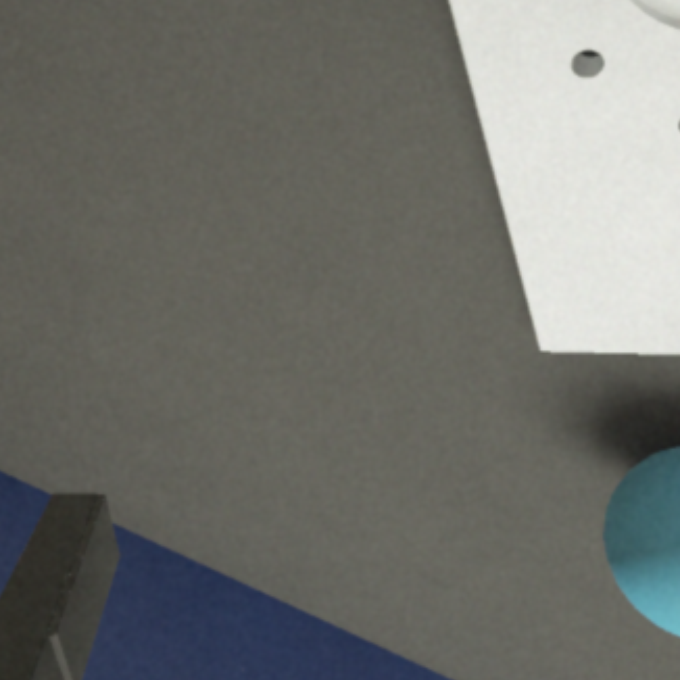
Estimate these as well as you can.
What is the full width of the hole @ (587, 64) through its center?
0.7 cm.
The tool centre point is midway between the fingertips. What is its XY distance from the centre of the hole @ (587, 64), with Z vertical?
1.6 cm.
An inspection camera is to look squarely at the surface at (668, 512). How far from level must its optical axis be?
11 deg.
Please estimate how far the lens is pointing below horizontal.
34 deg.
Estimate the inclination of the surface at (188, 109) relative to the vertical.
90 deg.
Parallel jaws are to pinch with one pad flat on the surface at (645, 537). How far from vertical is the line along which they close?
66 deg.
